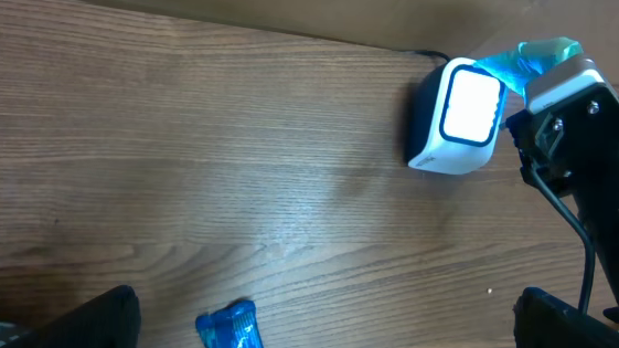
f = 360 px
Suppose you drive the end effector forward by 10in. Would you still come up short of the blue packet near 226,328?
no
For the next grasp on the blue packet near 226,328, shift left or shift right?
left
